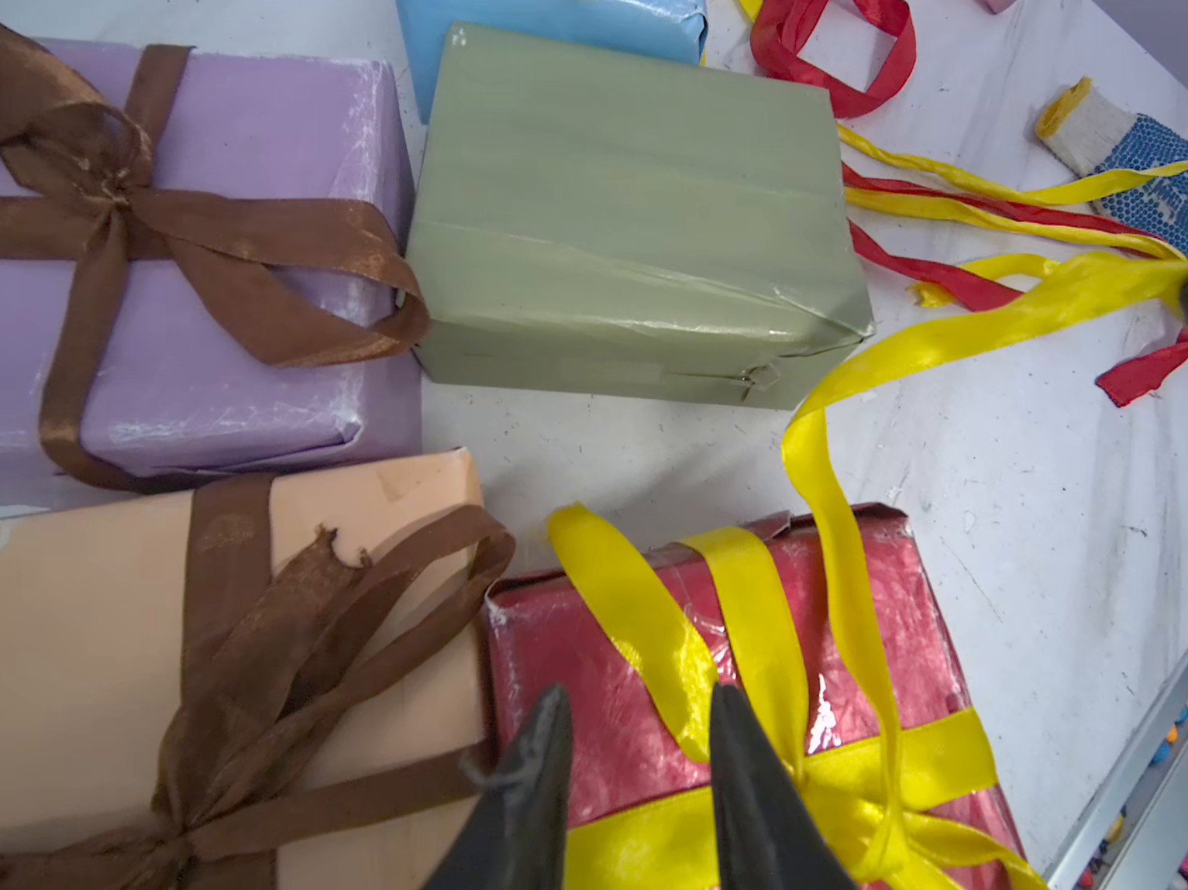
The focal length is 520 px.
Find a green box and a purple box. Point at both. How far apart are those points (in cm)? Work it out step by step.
Green box: at (625, 201), depth: about 20.1 cm
Purple box: at (256, 139), depth: about 17.0 cm
Gap across the image: about 11.9 cm
Depth gap = 20.1 - 17.0 = 3.1 cm
Total distance = sqrt(gap across the image^2 + depth gap^2) = sqrt(11.9^2 + 3.1^2) = 12.3 cm
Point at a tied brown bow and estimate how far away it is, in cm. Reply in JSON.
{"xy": [111, 193], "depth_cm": 14.9}
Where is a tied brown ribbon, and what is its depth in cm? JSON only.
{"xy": [239, 686], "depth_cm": 12.8}
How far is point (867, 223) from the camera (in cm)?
30.6
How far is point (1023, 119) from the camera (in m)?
0.36
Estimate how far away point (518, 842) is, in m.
0.06
